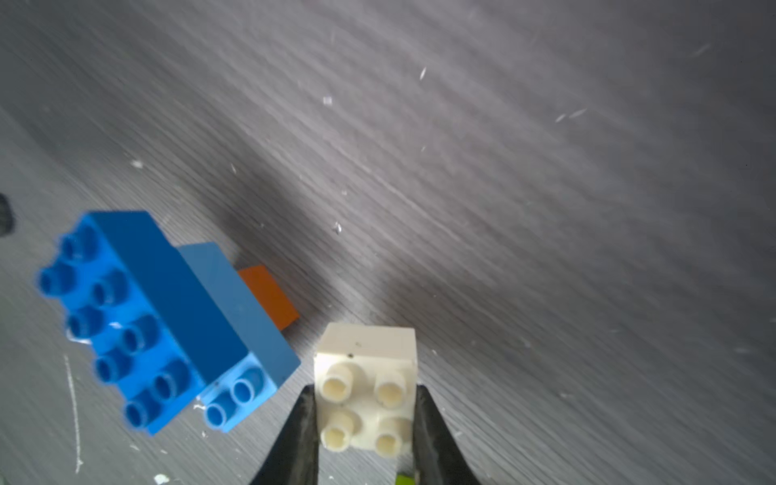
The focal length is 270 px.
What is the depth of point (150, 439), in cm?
16.4
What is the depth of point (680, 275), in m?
0.099
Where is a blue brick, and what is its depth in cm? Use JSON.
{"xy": [125, 285], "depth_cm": 8.3}
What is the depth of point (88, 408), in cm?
17.3
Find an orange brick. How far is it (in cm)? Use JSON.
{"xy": [260, 281], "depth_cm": 12.8}
